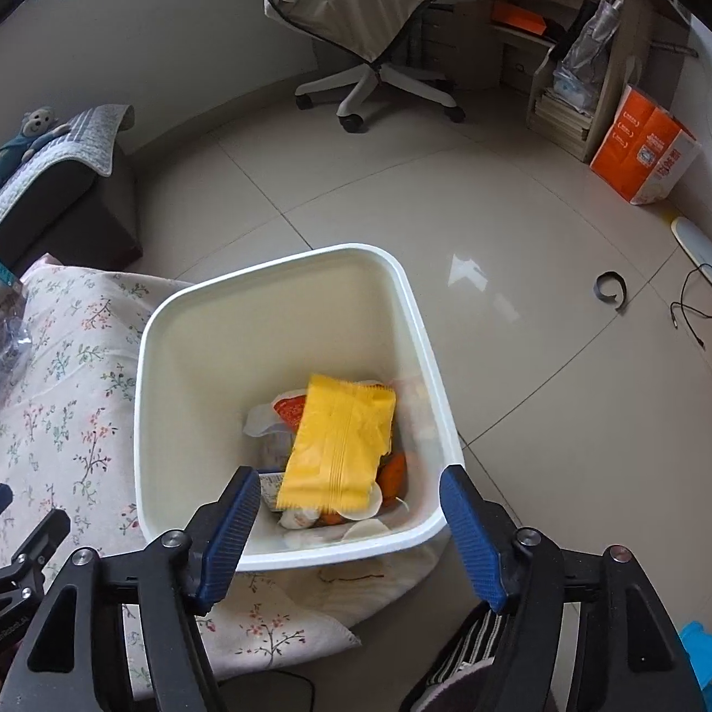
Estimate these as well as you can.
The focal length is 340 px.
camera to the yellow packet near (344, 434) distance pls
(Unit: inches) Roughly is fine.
The yellow packet near (344, 434) has a depth from the camera of 13 in.
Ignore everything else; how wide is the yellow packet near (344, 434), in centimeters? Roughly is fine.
A grasp on the yellow packet near (344, 434) requires a jaw opening of about 8 cm.
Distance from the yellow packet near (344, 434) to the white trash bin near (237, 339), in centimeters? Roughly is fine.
distance from the white trash bin near (237, 339) to the yellow packet near (344, 434) is roughly 14 cm
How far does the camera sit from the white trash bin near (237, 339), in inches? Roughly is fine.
The estimated depth of the white trash bin near (237, 339) from the camera is 12 in.
